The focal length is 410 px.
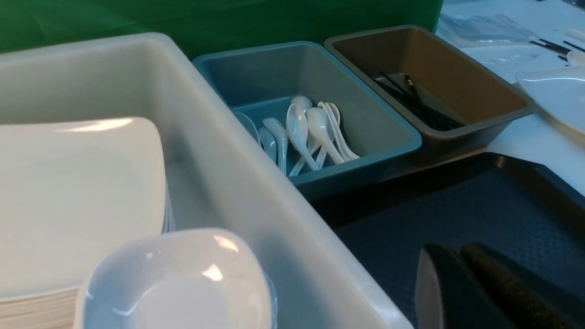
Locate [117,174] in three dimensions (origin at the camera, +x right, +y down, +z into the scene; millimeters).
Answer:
(-198, 5, 465)

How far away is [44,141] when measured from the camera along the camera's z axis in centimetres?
49.0

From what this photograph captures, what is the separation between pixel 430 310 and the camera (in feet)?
0.341

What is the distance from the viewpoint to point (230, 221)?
47.0cm

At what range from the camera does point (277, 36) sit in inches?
26.83

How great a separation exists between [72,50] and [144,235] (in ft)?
0.843

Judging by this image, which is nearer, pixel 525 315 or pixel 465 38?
pixel 525 315

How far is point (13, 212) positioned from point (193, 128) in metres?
0.202

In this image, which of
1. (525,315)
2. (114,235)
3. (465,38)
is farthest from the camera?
(465,38)

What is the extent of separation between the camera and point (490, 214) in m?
0.554

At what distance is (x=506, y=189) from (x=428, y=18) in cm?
41.3

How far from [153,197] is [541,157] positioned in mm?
596

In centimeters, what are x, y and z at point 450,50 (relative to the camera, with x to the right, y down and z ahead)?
(28.2, -21.6, 74.7)

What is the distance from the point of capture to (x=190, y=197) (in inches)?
20.94

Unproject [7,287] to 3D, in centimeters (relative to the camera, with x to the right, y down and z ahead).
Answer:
(-24.8, 10.2, 35.7)

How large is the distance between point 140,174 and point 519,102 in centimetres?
57.0

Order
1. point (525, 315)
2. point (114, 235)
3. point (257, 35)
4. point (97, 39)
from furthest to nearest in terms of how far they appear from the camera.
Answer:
1. point (257, 35)
2. point (97, 39)
3. point (114, 235)
4. point (525, 315)

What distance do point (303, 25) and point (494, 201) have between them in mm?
404

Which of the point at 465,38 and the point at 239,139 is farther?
the point at 465,38

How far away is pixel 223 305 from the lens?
0.312 meters

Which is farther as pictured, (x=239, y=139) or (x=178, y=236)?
(x=239, y=139)

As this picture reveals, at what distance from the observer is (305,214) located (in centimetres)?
35.0

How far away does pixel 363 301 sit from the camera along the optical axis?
29.9cm
